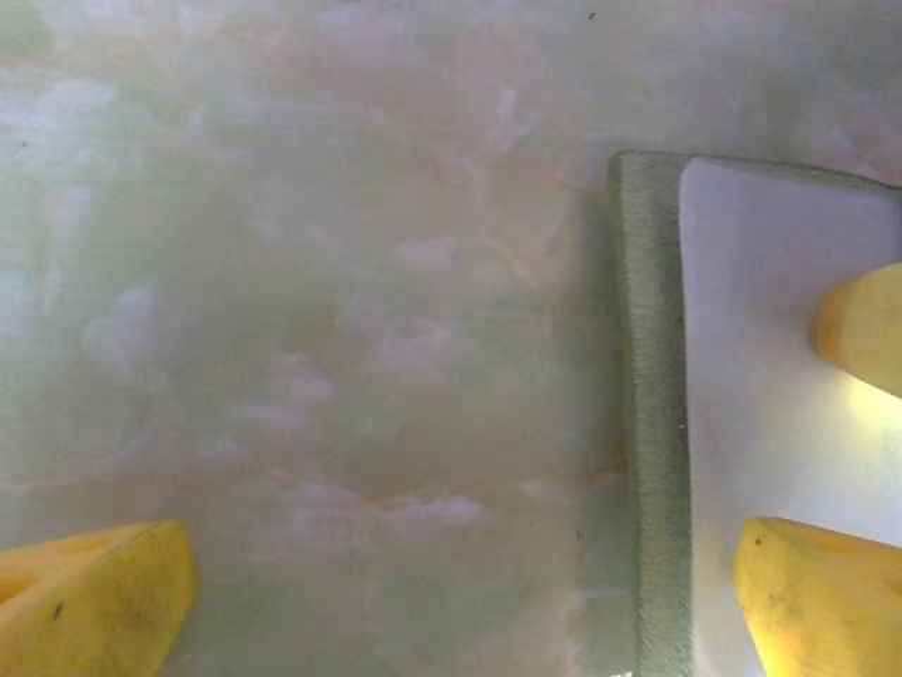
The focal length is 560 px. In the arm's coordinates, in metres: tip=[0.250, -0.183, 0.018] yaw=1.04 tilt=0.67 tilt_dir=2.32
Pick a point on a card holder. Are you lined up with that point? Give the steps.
Card holder: at (651, 423)
Spot straight below the gripper: (447, 503)
Gap right in the picture ≈ 0.038 m
Gap up in the picture ≈ 0.015 m
Picture right, in the arm's axes = (cos(yaw), sin(yaw)) = (cos(1.04), sin(1.04)) = (0.506, 0.862)
Picture up, in the arm's axes = (-sin(yaw), cos(yaw)) = (-0.862, 0.506)
Move = gap right × picture right + gap up × picture up = 0.038 × (0.506, 0.862) + 0.015 × (-0.862, 0.506) = (0.006, 0.040) m
Goal = tip + move = (0.250, -0.183) + (0.006, 0.040) = (0.256, -0.143) m
Length of the move = √(0.006² + 0.040²) = 0.040 m
Lined up (within 0.02 m)? 0.040 ≥ 0.02, so no
